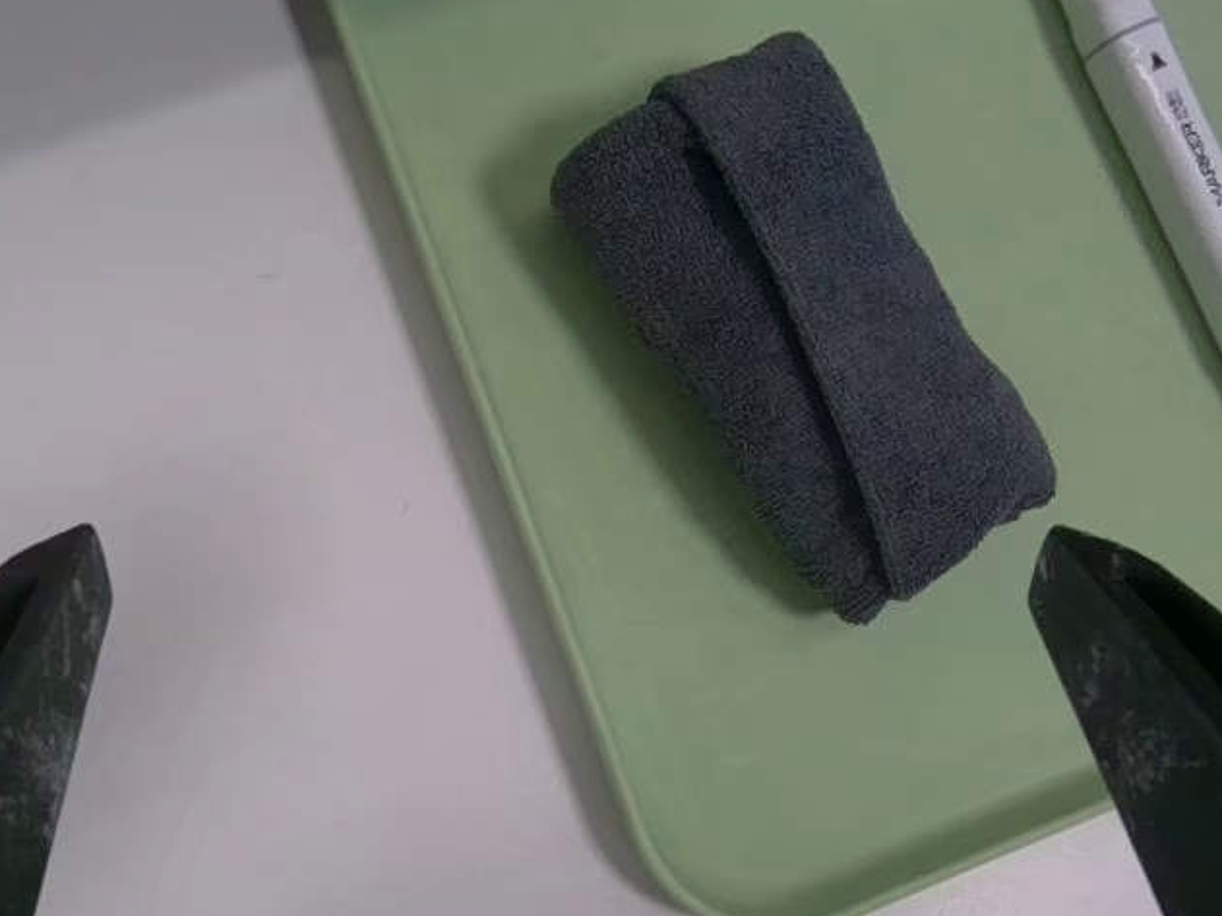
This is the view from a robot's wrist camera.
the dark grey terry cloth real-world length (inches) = 4.5
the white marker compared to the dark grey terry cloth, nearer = dark grey terry cloth
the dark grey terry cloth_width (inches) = 2.2
